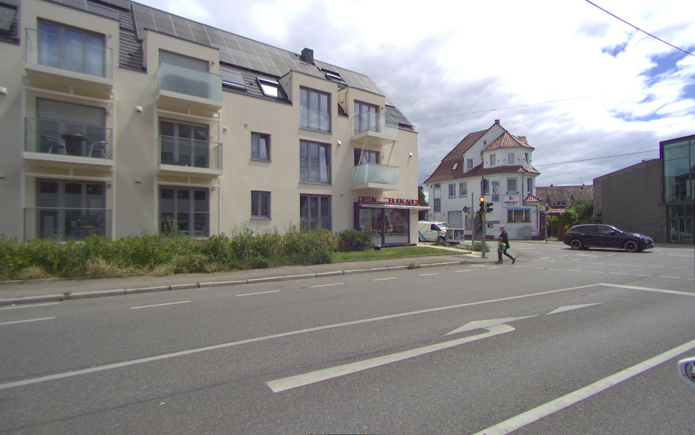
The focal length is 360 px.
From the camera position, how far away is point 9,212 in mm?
12107

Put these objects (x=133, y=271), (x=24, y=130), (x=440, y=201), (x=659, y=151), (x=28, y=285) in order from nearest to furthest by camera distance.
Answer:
(x=28, y=285) → (x=133, y=271) → (x=24, y=130) → (x=659, y=151) → (x=440, y=201)

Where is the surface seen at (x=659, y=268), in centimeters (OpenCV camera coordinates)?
(1116, 167, 1287)

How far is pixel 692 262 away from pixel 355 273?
14.5m

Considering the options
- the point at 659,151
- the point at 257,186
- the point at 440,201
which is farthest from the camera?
the point at 440,201

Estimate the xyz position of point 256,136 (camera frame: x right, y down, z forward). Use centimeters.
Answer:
(-464, -395, 1763)

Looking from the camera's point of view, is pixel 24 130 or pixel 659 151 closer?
pixel 24 130

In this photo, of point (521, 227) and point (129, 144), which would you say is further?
point (521, 227)

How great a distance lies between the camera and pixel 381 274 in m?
11.6

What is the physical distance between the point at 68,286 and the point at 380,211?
53.7 feet

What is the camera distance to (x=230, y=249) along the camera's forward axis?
1220 centimetres

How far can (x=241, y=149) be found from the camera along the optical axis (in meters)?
16.9

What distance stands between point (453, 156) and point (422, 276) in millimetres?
39633

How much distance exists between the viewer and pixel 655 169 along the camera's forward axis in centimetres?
3625

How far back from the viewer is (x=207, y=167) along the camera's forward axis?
14.6 m

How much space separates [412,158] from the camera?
23.8 m

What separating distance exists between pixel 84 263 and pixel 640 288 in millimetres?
14407

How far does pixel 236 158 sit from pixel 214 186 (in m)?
1.70

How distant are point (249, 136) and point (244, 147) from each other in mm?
735

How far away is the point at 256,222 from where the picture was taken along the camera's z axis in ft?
56.8

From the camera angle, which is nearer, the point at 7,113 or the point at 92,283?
the point at 92,283

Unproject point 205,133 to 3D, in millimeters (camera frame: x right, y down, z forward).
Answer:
(-6519, -3743, 16061)

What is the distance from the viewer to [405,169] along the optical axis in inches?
925
